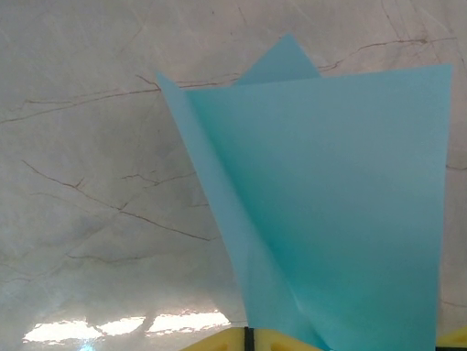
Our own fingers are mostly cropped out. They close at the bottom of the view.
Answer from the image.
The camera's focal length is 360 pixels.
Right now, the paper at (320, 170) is fifty-six millimetres from the gripper tips.
